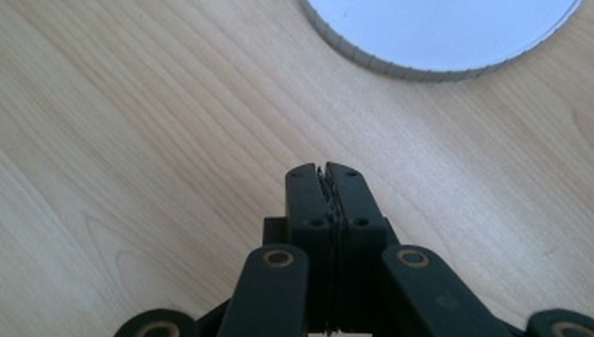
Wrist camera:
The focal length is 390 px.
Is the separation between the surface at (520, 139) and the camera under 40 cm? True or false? true
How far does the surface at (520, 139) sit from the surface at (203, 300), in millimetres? My estimate is 196 mm.
